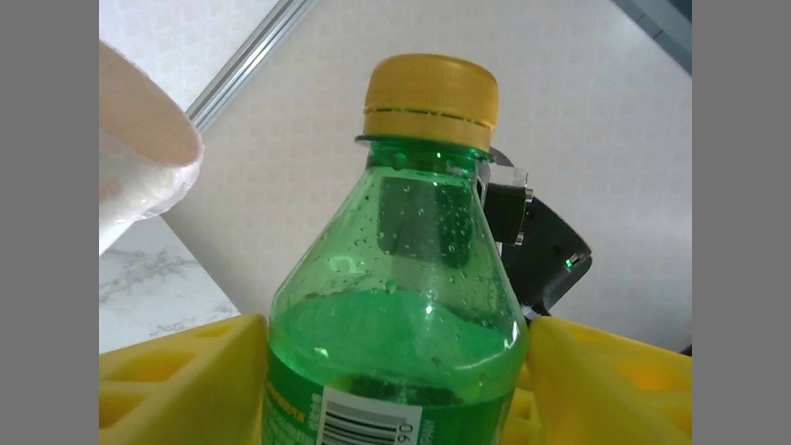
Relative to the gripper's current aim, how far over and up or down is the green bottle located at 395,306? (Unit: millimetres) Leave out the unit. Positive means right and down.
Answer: [+0, -16]
